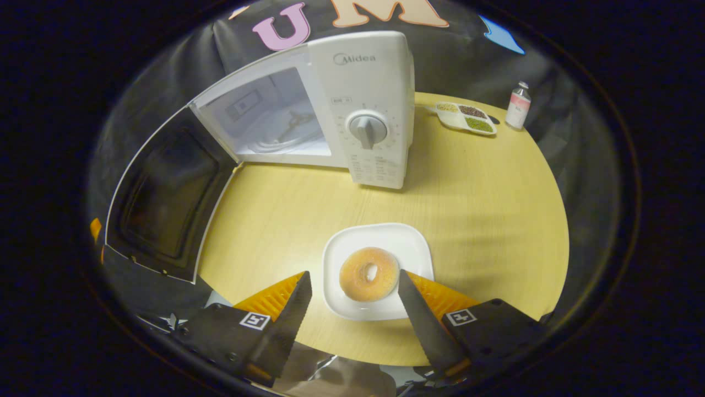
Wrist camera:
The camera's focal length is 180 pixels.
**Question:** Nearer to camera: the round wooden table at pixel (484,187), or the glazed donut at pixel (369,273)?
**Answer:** That's the glazed donut.

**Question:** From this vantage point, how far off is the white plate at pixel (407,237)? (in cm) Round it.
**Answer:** Depth: 22 centimeters.

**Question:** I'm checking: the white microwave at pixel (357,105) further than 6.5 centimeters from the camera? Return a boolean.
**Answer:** true

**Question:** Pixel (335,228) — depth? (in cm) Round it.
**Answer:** Maybe 26 centimeters.

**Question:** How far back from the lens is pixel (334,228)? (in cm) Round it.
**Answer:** About 26 centimeters from the camera.

